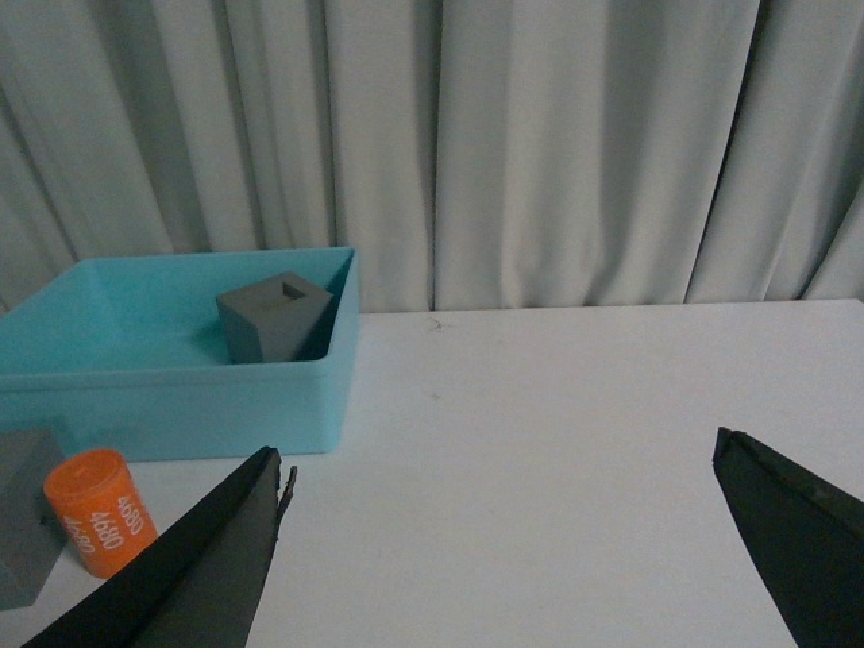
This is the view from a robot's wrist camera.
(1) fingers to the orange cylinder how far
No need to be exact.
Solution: 351 mm
